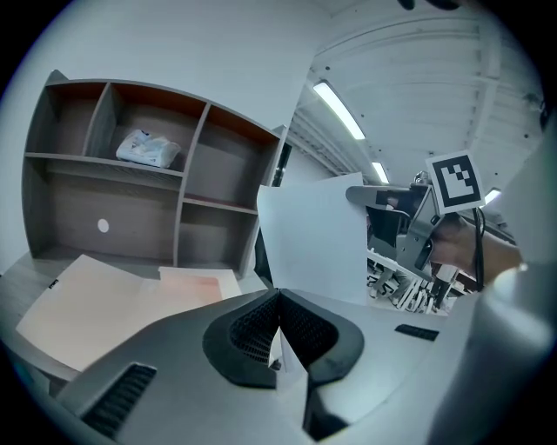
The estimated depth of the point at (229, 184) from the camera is 491 millimeters.
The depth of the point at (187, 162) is 286 millimeters.
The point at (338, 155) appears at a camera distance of 3214 millimeters.
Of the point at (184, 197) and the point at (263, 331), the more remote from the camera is the point at (184, 197).
